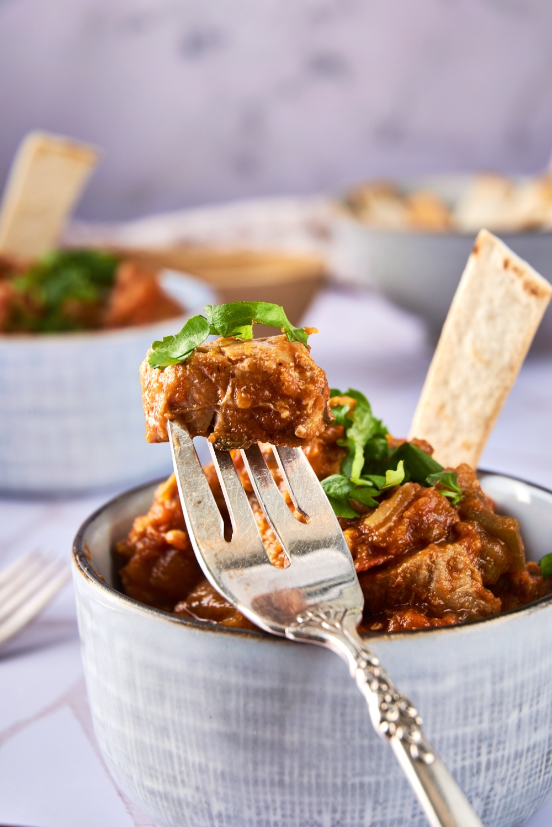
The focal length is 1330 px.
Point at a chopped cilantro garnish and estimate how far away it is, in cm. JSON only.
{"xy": [223, 327], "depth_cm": 22.6}
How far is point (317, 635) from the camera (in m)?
0.193
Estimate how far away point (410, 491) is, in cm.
23.6
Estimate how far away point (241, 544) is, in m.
0.212
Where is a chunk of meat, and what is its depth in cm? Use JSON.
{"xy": [239, 393], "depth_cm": 21.7}
